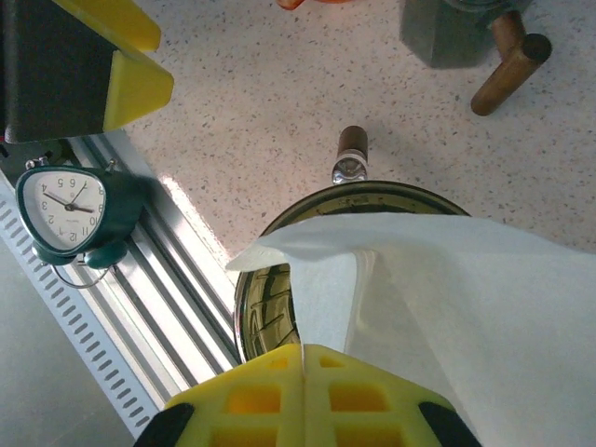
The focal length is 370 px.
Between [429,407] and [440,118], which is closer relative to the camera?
[429,407]

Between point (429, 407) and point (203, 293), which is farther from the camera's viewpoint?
point (203, 293)

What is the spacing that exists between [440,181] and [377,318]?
0.191 metres

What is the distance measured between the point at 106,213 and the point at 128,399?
0.617 ft

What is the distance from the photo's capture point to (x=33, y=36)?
0.413ft

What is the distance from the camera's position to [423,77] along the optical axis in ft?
1.005

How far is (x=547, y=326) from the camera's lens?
0.478 feet

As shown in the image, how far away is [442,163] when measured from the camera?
30.6cm

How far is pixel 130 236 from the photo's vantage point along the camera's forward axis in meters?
0.348

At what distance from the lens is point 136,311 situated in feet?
1.156

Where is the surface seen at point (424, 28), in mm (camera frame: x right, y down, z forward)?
(92, -146, 266)

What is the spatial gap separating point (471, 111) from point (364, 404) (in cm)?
29.5

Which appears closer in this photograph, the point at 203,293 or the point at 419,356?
the point at 419,356

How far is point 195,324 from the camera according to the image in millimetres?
343

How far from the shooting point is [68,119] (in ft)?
0.481

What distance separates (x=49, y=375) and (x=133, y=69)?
362 mm

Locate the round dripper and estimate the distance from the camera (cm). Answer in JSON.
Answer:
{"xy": [265, 312], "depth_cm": 16.3}

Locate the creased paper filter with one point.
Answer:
(447,298)

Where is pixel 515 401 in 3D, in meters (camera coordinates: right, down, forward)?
(0.088, 0.071, 0.147)
